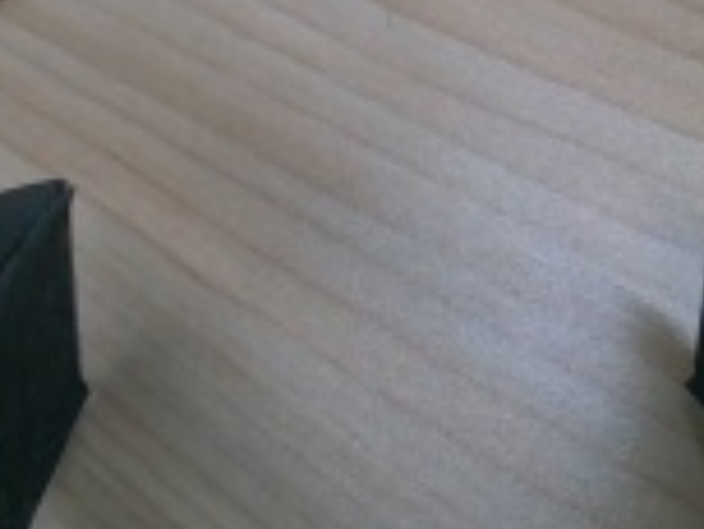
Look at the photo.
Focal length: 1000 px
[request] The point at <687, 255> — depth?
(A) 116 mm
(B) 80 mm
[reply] A
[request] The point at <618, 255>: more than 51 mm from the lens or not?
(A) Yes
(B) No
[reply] A
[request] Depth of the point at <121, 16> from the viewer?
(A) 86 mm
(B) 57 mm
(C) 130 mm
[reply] C
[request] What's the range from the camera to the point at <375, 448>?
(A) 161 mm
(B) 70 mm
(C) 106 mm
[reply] C
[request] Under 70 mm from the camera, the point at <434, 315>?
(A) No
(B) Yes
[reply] A
